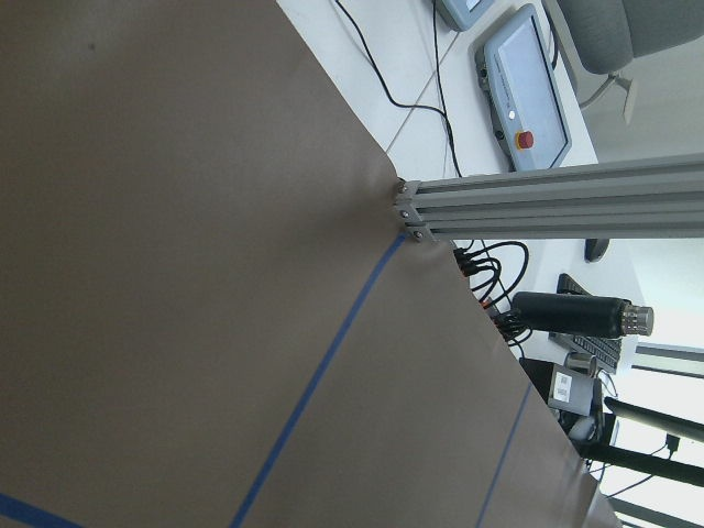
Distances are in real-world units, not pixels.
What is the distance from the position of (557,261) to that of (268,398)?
84.6 cm

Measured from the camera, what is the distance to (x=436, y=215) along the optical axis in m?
0.512

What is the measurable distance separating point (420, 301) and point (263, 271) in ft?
0.720

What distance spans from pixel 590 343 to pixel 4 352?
1.197 m

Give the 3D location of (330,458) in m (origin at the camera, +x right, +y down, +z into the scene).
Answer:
(-0.020, 0.181, 0.481)

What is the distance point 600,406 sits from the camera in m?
1.167

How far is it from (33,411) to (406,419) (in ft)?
1.219

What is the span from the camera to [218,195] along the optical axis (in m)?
0.386

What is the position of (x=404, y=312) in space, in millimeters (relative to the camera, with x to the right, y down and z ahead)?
(57, 51, 554)

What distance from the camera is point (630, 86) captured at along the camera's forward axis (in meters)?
1.920

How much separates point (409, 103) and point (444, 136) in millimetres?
93

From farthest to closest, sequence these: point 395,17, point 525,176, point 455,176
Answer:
point 455,176, point 395,17, point 525,176

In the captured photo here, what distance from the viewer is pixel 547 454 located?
0.846 metres

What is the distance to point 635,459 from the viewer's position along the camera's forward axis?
1102 mm

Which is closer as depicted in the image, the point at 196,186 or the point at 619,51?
the point at 196,186

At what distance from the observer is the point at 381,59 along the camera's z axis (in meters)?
0.674

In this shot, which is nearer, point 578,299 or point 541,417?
point 541,417

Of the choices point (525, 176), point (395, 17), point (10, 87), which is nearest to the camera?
point (10, 87)

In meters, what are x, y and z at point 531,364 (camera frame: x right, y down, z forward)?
(0.341, 0.187, 0.968)

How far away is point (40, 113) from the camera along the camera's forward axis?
0.300 metres

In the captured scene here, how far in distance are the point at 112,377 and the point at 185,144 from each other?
16.8 centimetres

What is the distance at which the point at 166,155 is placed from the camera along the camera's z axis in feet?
1.167

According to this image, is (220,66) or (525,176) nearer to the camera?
(220,66)
